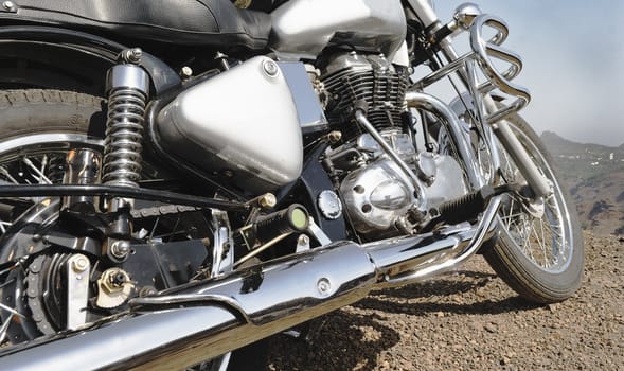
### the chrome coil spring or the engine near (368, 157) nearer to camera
The chrome coil spring.

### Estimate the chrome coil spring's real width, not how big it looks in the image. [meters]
0.07 m.

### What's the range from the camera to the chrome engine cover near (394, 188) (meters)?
2.12 m.

